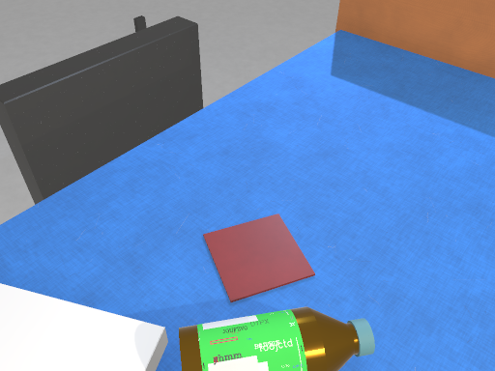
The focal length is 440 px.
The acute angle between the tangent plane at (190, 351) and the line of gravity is 85°.
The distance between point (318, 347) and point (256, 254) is 16 centimetres.
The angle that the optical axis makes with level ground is 42°.
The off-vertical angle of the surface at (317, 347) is 61°.
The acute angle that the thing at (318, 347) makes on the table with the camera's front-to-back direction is 78°.
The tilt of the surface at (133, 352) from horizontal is 0°.
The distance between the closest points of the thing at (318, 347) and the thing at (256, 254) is 5 centimetres.
